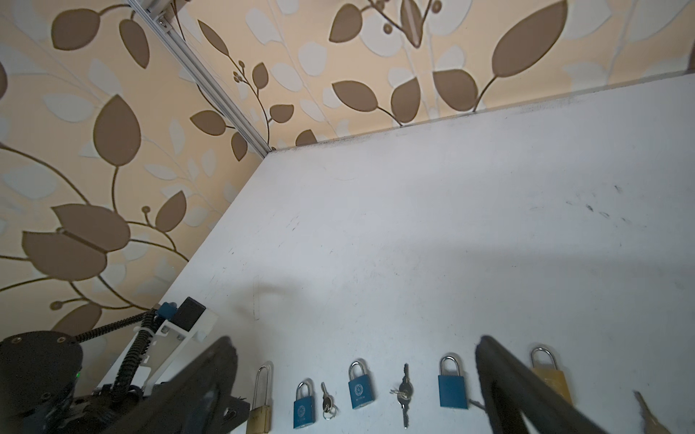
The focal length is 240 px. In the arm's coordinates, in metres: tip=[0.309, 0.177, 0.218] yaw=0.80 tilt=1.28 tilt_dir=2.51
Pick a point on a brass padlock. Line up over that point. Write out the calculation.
Brass padlock: at (551, 375)
Where the gripper would land: (448, 419)
Offset right in the image ≈ 0.096 m
Offset up in the image ≈ 0.022 m
Image right, in the arm's axes = (cos(yaw), sin(yaw)) = (cos(0.80), sin(0.80)) = (0.697, 0.717)
Image up, in the arm's axes = (-sin(yaw), cos(yaw)) = (-0.717, 0.697)
Move = offset right * image right + offset up * image up = 0.096 * (0.697, 0.717) + 0.022 * (-0.717, 0.697) = (0.051, 0.084) m
Goal = tip + move = (0.309, 0.177) + (0.051, 0.084) = (0.360, 0.261) m
Distance to move = sqrt(0.051^2 + 0.084^2) = 0.098 m
Lined up already (within 0.02 m)? 0.098 >= 0.02, so no
